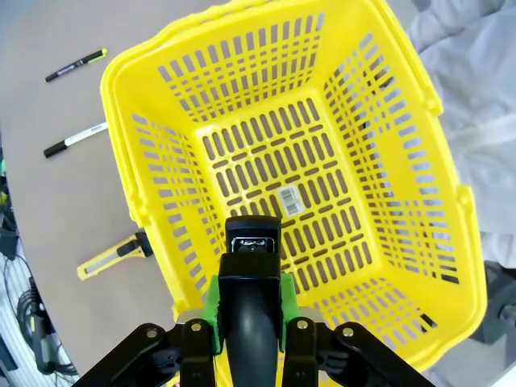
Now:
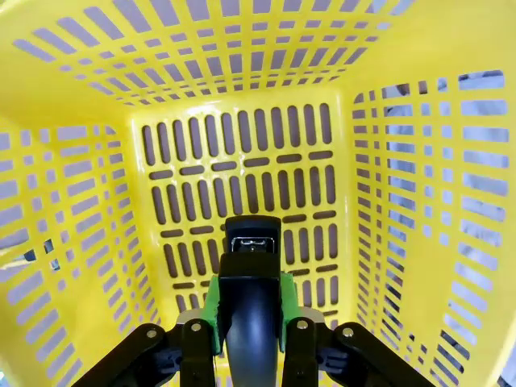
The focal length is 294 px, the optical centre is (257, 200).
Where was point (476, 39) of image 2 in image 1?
[355, 25]
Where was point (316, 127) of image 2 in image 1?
[308, 113]
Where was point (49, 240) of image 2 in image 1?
[171, 179]
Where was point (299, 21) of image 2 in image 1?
[279, 47]
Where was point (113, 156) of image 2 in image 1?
[190, 152]
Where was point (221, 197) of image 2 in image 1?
[262, 168]
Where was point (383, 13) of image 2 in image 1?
[313, 31]
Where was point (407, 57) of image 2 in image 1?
[335, 49]
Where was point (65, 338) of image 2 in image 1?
[187, 234]
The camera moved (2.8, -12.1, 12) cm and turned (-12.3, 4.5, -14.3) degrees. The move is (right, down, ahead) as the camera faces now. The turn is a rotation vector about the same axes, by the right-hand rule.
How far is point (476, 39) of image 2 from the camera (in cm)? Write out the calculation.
Match in image 1: (355, 25)
Lens distortion: too large to triangulate
Depth by eye ≈ 8.7 cm
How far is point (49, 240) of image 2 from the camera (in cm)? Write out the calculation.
Match in image 1: (171, 179)
Lens distortion: too large to triangulate
Depth by eye ≈ 13.4 cm
